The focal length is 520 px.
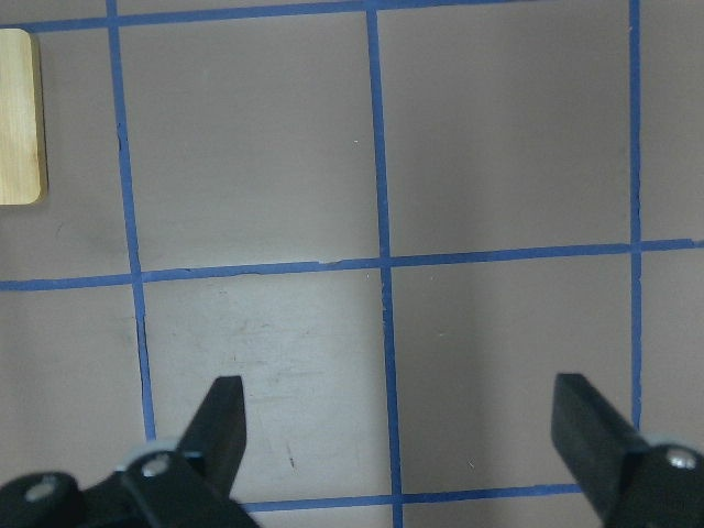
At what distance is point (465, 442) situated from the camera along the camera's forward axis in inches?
20.24

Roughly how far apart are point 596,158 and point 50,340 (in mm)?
558

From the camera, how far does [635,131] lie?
1.587 feet

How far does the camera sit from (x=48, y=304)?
0.503 m

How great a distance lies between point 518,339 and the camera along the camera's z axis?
1.652 feet

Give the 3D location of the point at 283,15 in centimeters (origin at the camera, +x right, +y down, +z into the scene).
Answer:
(-7.2, -22.8, 47.6)

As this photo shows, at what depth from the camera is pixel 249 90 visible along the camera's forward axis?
19.02 inches

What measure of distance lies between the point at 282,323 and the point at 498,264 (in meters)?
0.218

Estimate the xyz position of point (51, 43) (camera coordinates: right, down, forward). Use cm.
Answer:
(-28.9, -20.5, 47.8)

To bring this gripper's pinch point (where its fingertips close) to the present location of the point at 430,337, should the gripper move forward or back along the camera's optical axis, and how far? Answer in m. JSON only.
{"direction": "forward", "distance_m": 0.345}

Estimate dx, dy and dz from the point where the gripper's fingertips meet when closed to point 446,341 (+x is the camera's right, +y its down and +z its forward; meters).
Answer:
(0.072, 0.039, 0.345)

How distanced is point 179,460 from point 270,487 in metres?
0.460

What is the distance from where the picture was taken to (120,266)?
499 millimetres

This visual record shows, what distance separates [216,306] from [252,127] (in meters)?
0.176

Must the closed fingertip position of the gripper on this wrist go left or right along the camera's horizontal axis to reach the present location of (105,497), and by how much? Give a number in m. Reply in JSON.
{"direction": "left", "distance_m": 0.060}

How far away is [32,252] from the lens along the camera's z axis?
498 mm

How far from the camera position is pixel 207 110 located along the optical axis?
0.485 meters

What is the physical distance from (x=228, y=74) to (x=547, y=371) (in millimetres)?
419

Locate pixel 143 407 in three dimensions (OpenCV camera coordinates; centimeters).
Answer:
(-21.7, 14.5, 51.3)

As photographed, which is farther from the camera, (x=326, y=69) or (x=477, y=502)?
(x=477, y=502)

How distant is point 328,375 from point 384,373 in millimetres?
55

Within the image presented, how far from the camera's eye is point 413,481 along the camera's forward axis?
518mm

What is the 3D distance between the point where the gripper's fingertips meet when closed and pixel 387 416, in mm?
372

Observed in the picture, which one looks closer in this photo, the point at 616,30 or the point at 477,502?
the point at 616,30
